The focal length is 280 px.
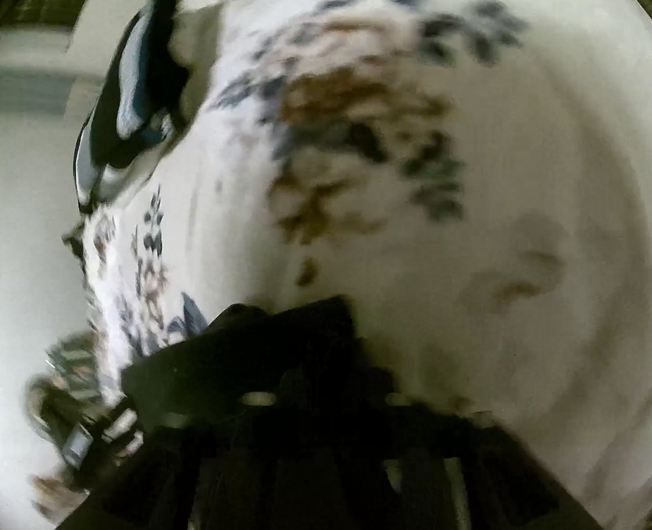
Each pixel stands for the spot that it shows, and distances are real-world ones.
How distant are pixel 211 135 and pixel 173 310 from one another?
126 mm

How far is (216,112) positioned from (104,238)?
0.356m

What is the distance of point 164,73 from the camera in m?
0.153

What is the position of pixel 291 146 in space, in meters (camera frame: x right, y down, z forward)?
(-0.017, -0.058, 0.123)

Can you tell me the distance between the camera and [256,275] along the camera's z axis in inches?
5.24

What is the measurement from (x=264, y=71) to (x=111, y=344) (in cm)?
43.3

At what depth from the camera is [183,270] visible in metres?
0.167

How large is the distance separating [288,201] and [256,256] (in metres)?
0.032

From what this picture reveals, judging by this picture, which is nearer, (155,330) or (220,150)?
(220,150)

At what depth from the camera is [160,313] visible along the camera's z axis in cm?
19.2

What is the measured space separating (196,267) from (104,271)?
343 millimetres

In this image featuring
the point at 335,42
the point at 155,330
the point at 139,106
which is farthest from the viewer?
the point at 155,330

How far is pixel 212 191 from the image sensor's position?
14.9 cm

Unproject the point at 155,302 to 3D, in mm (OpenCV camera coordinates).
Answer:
(-146, 30, 198)

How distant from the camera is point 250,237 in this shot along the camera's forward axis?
0.133 meters

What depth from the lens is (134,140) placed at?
0.160 meters

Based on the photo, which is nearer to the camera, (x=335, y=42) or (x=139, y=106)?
(x=335, y=42)

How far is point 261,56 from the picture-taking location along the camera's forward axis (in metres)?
0.132

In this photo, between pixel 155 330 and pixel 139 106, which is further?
pixel 155 330

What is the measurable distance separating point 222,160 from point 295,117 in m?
0.052

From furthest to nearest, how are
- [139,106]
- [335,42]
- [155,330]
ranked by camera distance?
[155,330] > [139,106] > [335,42]

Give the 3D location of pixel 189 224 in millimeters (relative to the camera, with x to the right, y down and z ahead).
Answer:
(-90, -27, 163)

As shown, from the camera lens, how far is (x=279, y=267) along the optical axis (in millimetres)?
128
